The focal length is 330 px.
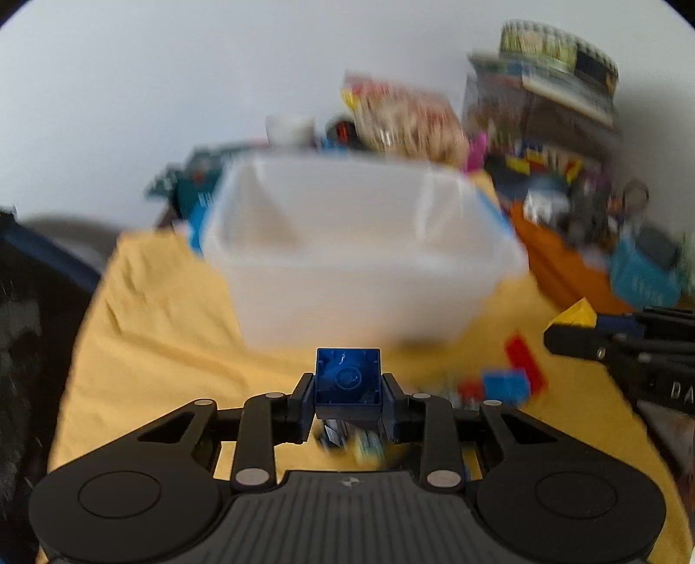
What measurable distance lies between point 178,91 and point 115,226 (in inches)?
14.83

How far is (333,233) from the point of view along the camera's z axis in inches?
15.80

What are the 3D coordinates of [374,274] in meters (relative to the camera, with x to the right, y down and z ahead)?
(0.019, -0.023, 0.225)

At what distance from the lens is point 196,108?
0.533m

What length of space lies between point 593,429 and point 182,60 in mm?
905

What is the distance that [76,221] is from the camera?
0.598 m

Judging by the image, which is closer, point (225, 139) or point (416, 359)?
point (416, 359)

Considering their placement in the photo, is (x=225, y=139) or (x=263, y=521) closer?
(x=263, y=521)

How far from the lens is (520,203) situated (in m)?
0.490

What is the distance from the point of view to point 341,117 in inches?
22.75

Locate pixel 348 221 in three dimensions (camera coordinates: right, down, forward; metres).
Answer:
(0.001, -0.107, 0.390)

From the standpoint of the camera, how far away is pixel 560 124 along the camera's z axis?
0.456 m

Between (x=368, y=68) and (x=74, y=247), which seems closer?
(x=368, y=68)

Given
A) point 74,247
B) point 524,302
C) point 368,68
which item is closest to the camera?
point 524,302

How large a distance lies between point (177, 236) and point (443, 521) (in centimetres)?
46.6

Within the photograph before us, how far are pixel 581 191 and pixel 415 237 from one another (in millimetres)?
357

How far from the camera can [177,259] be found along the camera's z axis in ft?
1.255

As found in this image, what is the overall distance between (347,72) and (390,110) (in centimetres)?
15.0

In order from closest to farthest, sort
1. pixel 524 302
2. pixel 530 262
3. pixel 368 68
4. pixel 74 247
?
pixel 524 302 < pixel 530 262 < pixel 368 68 < pixel 74 247

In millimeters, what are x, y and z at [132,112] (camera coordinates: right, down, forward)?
(-465, -424, 486)

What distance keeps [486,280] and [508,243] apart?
0.157 ft

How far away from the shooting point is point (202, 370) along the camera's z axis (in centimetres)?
27.9

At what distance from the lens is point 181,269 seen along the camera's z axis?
0.372 m
